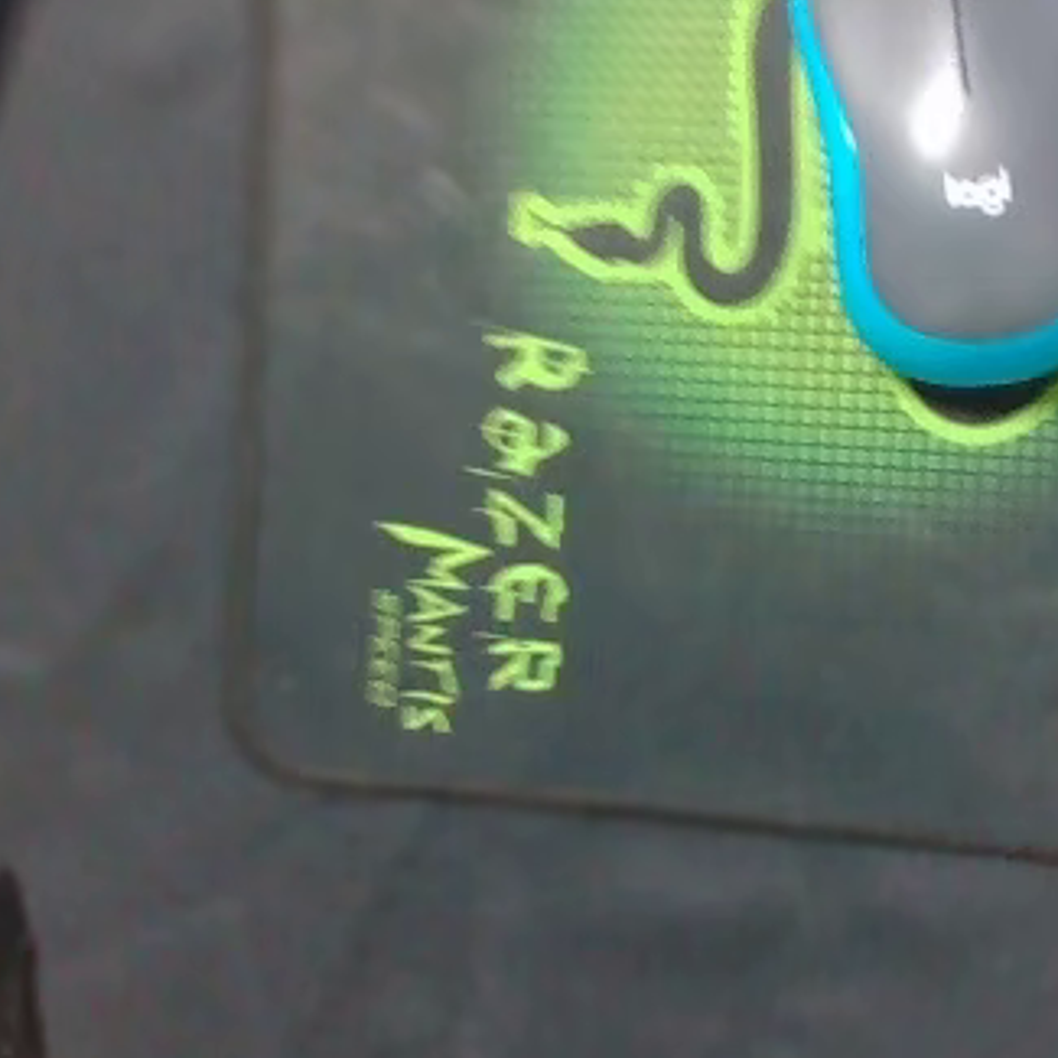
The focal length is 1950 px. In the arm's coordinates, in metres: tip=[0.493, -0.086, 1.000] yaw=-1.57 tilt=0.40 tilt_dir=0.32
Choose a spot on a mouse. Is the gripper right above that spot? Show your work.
Mouse: pixel (961, 122)
Going straight down, the gripper lands at: (914, 621)
Gap right in the picture ≈ 0.010 m
Gap up in the picture ≈ 0.093 m
Picture right, in the arm's axes = (cos(yaw), sin(yaw)) = (cos(-1.57), sin(-1.57)) = (0.001, -1.000)
Picture up, in the arm's axes = (-sin(yaw), cos(yaw)) = (1.000, 0.001)
Move = gap right · picture right + gap up · picture up = 0.010 · (0.001, -1.000) + 0.093 · (1.000, 0.001) = (0.093, -0.010) m
New position = tip + move = (0.493, -0.086) + (0.093, -0.010) = (0.586, -0.096) m
Length of the move = √(0.093² + (-0.010)²) = 0.094 m
Lined up (within 0.02 m)? 0.094 ≥ 0.02, so no
